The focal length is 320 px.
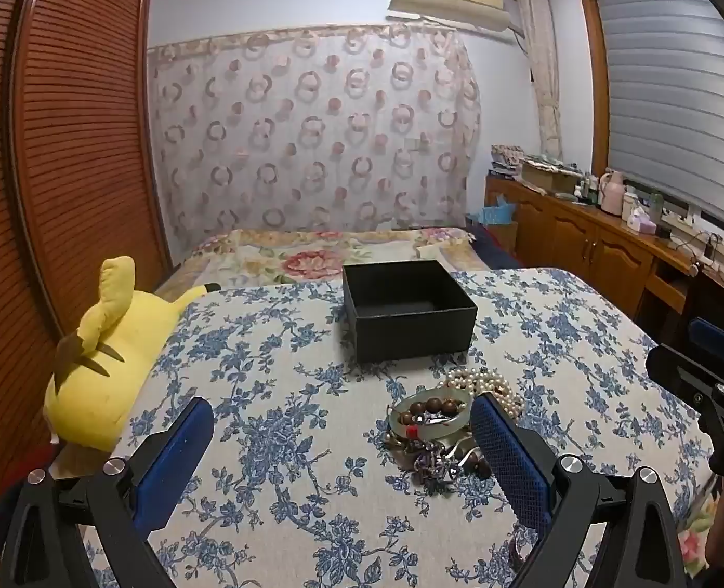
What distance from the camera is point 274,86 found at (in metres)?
1.732

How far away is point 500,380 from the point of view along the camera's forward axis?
28.0 cm

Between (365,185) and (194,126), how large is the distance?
127.3cm

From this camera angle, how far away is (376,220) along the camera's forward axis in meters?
2.278

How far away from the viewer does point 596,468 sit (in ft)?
0.620

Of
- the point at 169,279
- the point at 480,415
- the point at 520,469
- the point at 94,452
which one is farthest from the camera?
the point at 169,279

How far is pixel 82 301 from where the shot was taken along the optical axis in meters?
0.636

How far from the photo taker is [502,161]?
206.9 cm

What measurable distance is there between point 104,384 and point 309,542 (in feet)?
1.501

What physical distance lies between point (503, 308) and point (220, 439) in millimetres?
383

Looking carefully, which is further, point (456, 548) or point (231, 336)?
point (231, 336)

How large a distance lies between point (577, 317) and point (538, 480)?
1.418ft

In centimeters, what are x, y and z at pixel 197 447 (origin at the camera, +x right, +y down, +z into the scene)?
(-5.4, 5.0, 8.6)

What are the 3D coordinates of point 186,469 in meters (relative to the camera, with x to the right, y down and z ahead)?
(-0.053, 0.054, 0.076)

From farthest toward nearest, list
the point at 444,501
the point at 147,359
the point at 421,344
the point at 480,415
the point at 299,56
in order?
the point at 299,56
the point at 147,359
the point at 421,344
the point at 444,501
the point at 480,415

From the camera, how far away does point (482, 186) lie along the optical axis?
2.266 meters

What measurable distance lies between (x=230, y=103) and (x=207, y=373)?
6.842 feet

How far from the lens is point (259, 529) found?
16.7 centimetres

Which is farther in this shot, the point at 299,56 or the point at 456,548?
the point at 299,56

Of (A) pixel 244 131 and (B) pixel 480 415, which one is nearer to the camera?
(B) pixel 480 415

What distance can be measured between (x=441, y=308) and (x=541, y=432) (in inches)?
8.27

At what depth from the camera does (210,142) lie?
1815 millimetres

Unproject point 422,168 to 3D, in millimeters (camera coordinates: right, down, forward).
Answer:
(436, -894, 2132)
